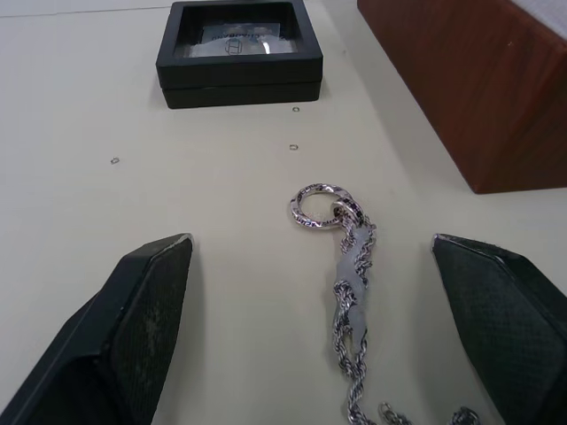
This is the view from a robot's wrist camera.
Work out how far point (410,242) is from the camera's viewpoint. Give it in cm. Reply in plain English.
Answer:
The range from the camera to point (410,242) is 10.5 cm.
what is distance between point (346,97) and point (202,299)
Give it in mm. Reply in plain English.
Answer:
Between point (346,97) and point (202,299), the distance is 109 mm.
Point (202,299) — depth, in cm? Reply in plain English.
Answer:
The distance from the camera to point (202,299) is 9.3 cm.
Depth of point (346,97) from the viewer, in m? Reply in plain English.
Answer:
The distance from the camera to point (346,97) is 0.155 m.
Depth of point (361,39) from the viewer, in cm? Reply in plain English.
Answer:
Seen from the camera, point (361,39) lies at a depth of 19.3 cm.
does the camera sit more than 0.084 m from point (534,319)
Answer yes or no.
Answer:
No.
